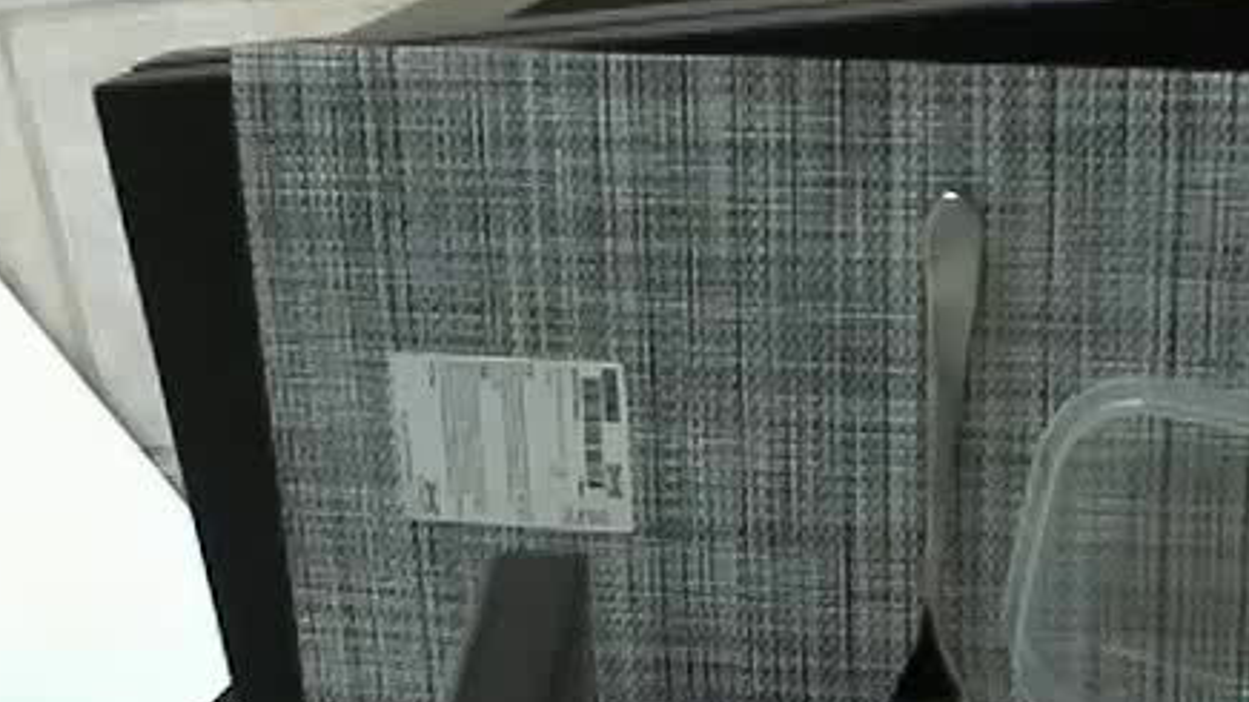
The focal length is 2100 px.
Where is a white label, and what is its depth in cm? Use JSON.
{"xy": [514, 439], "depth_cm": 52.4}
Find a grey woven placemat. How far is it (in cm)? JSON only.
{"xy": [760, 230], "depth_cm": 48.8}
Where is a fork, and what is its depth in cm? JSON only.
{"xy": [938, 514], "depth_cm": 49.9}
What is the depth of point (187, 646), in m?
1.361
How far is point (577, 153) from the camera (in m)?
0.493
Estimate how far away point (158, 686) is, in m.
1.323
